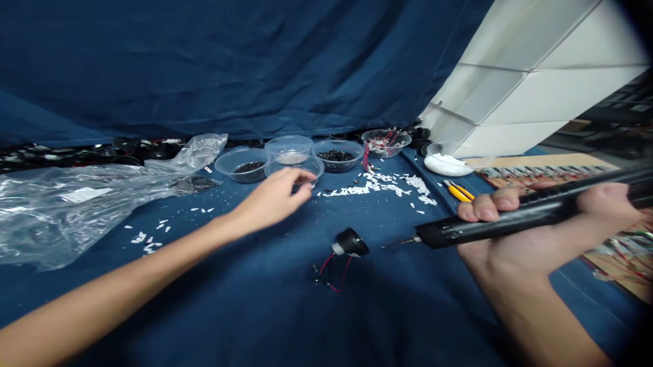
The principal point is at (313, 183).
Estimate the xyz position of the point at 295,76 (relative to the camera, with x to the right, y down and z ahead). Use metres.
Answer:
(-0.046, -0.352, 0.400)

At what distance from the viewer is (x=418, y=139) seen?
1.731ft

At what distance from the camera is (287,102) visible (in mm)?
455

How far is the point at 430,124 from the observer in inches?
20.89

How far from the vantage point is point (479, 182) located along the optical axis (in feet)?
1.31

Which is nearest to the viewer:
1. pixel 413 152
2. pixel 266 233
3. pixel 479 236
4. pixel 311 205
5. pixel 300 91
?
pixel 479 236

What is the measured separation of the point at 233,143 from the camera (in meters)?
0.58

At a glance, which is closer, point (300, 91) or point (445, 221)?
point (445, 221)

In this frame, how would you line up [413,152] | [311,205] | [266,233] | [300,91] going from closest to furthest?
[266,233], [311,205], [300,91], [413,152]

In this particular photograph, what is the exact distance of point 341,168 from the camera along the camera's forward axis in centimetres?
42.7

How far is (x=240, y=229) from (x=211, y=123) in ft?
1.63

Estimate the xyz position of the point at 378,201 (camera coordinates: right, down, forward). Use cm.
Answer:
(14.7, 5.5, 36.6)

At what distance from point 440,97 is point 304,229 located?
0.62 metres

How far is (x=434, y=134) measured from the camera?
518mm

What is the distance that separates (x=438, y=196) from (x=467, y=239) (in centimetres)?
24.6

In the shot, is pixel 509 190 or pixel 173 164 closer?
pixel 509 190

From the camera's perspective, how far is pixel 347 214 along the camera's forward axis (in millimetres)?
342

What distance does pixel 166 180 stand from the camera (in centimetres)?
38.1

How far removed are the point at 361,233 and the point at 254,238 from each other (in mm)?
205

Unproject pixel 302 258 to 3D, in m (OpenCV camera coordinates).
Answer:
(-0.019, 0.172, 0.276)

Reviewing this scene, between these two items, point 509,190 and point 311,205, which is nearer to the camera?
point 509,190

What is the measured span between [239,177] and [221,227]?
27.0 cm

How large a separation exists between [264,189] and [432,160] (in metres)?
0.43
